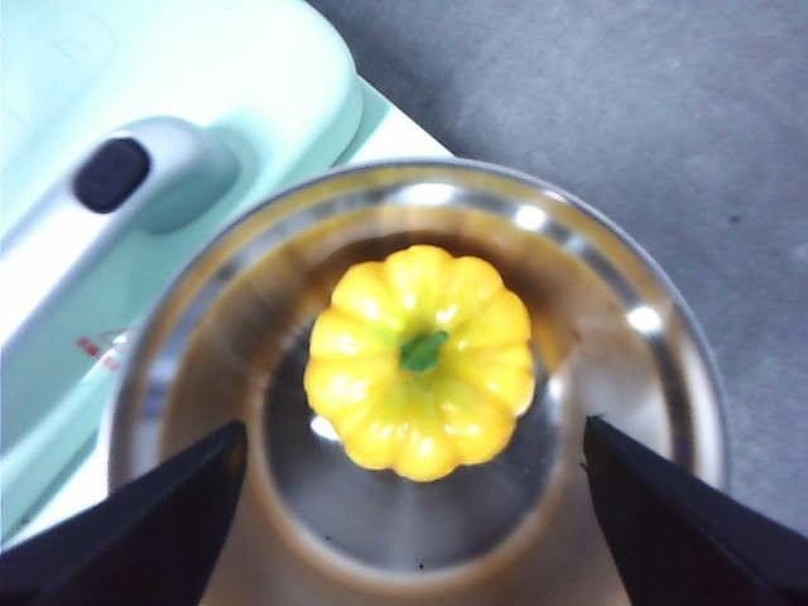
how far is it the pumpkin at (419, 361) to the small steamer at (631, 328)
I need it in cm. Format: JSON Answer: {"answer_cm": 6}
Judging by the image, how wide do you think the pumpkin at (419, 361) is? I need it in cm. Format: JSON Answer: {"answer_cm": 7}
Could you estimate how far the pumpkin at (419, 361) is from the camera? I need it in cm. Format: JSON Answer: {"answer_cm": 17}
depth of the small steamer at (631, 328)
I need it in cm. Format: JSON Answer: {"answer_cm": 15}
